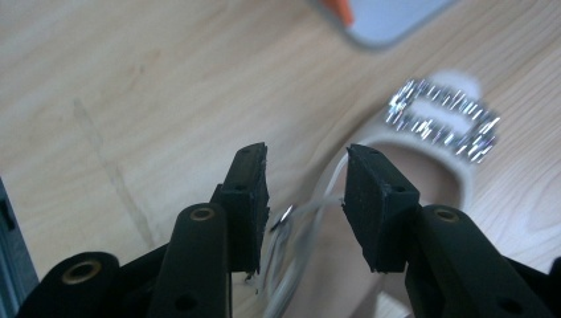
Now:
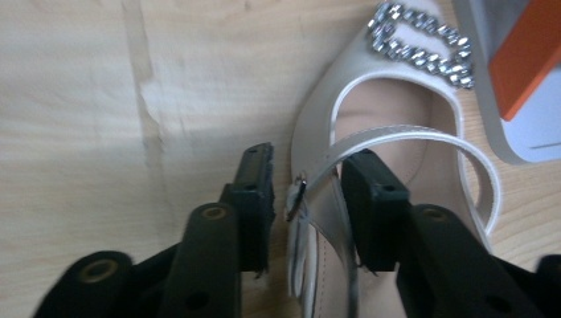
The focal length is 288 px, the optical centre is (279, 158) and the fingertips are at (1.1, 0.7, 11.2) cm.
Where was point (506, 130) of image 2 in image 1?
[356, 32]
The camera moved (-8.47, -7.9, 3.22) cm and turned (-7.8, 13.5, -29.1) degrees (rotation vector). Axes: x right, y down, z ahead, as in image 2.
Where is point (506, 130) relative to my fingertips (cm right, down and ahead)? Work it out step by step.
Match in image 1: (356, 32)
Lens distortion: small
With the camera's turn undone = (356, 32) rotated by (7.8, -13.5, 29.1) degrees = (352, 31)
Parallax in x = 352 - 506 = -154 px
Pixels from centre = 352 - 279 = 73 px
Depth = (focal length * move right - pixels from centre * move ahead) / parallax = (288 * (-8.47) - 73 * 3.22) / (-154) = (-2439.36 - 235.06) / (-154) = -2674.42 / (-154) = 17.4 cm
Right of the camera ≈ 13.9 cm
Down from the camera ≈ -1.7 cm
From the fingertips = (right, down, depth) - fingertips = (13.9, -1.7, 17.4) - (1.1, 0.7, 11.2) = (12.8, -2.4, 6.2) cm
Between the fingers? no
